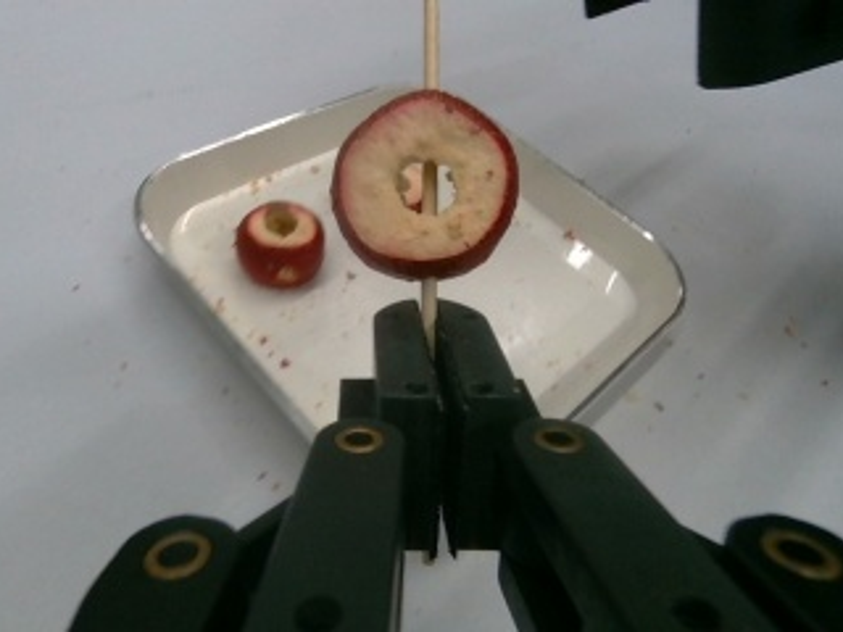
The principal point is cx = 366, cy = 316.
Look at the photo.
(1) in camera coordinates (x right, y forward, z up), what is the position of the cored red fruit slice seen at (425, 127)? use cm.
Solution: (0.8, 7.8, 2.6)
